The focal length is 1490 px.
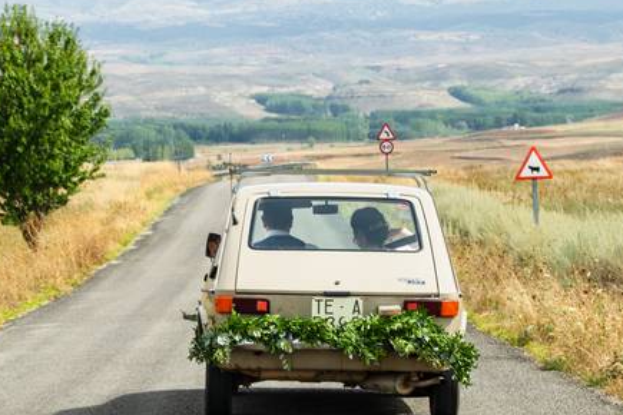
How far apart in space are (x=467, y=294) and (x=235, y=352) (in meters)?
10.9

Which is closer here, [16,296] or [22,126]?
[16,296]

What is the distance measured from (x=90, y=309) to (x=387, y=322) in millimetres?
12114

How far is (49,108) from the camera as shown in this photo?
32.9 meters

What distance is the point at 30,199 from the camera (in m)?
33.9

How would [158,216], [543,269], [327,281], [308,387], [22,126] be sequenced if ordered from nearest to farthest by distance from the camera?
[327,281] → [308,387] → [543,269] → [22,126] → [158,216]

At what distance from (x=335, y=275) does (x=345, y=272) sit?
7 centimetres

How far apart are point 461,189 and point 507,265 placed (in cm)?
1993

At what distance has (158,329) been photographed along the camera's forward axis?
60.5 ft

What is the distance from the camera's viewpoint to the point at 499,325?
59.2ft

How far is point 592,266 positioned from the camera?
2029 centimetres

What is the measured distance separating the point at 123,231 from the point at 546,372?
25896 millimetres

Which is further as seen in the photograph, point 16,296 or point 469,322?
point 16,296

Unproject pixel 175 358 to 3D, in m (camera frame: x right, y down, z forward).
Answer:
(-1.39, 1.54, 15.24)

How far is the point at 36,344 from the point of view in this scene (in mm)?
17144

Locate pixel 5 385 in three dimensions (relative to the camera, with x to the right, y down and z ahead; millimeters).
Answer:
(-2761, 1606, 13467)

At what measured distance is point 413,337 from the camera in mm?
10091

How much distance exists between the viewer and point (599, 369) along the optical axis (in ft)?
43.6

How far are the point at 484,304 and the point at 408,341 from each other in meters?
10.1

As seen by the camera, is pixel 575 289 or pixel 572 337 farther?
pixel 575 289

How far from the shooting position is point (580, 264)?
819 inches

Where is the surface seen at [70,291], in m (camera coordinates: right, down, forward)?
(-4.08, 1.42, 25.31)

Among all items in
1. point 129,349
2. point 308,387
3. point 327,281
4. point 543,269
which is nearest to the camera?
point 327,281
